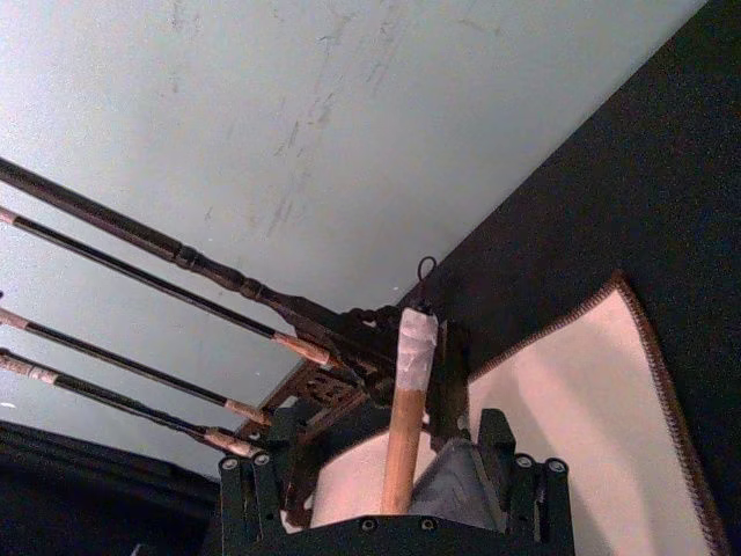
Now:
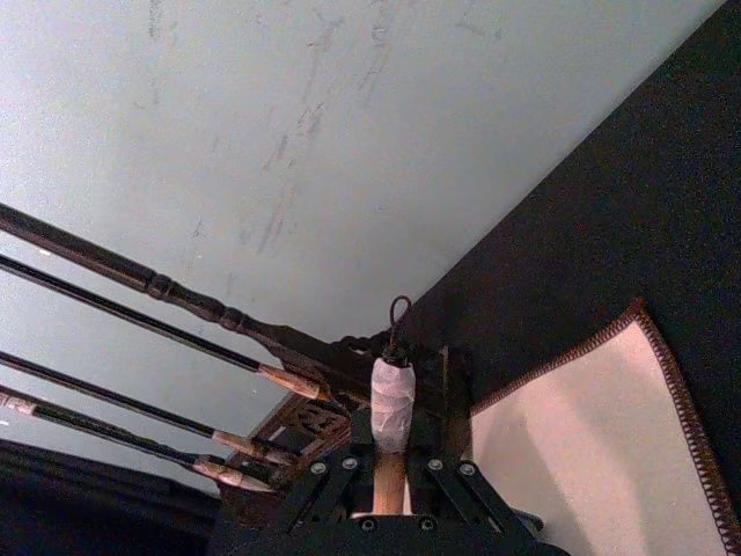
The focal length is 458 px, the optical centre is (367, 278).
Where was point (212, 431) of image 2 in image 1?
[225, 400]
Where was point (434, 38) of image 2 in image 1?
[438, 34]
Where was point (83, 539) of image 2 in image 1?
[88, 519]
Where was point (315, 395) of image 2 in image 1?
[326, 361]
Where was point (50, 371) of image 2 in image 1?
[74, 339]
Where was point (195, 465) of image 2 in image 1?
[206, 435]
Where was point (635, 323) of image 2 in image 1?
[616, 292]
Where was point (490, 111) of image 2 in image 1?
[489, 103]
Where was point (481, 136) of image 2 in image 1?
[480, 126]
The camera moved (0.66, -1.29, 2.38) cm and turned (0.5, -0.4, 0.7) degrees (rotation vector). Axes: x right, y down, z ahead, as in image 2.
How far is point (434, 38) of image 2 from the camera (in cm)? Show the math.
Same point in image 1: (438, 34)
Lens distortion: small
With the camera's turn undone = (438, 34) rotated by (-0.5, 0.4, -0.7) degrees = (438, 38)
Disparity in x = 438 - 434 = 4 px, too small to triangulate
Depth by eye ≈ 28.3 cm
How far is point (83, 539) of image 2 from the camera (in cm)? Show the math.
Same point in image 1: (88, 519)
Lens distortion: small
With the camera's turn undone = (88, 519) rotated by (-0.5, 0.4, -0.7) degrees = (94, 526)
Disparity in y = 526 - 539 = -13 px
Pixels from centre = 526 - 278 = 248 px
Depth = (focal length * move down - pixels from centre * move ahead) / disparity = (458 * (-1.29) - 248 * 2.38) / (-13) = (-590.82 - 590.24) / (-13) = -1181.06 / (-13) = 90.9 cm
